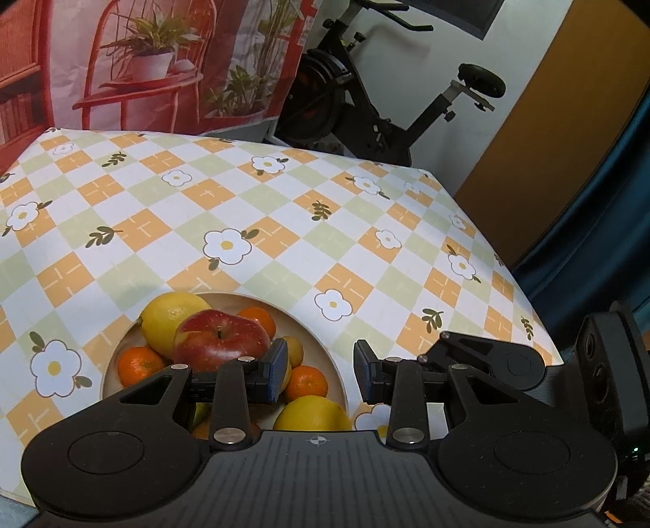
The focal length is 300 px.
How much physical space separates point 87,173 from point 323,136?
1.233 meters

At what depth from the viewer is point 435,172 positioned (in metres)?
1.419

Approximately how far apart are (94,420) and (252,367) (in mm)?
61

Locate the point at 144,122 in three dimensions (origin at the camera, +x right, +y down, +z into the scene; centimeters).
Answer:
(-54.0, -47.1, 74.2)

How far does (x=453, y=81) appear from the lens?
914 mm

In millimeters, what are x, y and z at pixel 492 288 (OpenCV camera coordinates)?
(292, 23, 451)

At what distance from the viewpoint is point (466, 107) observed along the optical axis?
45.60 inches

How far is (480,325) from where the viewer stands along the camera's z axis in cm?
38.4

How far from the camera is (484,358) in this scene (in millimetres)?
183

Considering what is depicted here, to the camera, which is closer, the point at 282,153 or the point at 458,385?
the point at 458,385

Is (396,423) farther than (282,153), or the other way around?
(282,153)

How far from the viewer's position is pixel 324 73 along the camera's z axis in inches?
45.31

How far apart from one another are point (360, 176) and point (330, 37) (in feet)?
3.321

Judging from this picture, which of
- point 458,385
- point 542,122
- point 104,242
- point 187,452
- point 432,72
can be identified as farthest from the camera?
point 432,72

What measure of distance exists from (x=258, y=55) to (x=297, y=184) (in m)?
0.852

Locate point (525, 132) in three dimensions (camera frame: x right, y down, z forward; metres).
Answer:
(0.601, -0.414, 0.659)

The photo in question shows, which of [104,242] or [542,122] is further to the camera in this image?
[542,122]

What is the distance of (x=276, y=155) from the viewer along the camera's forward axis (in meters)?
0.502

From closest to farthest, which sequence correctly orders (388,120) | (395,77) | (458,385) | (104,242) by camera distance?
(458,385) < (104,242) < (388,120) < (395,77)

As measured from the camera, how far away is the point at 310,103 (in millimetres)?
1269

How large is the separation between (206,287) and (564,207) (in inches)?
38.25

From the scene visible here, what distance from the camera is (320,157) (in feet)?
1.804

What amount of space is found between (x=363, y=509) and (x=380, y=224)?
0.443 meters
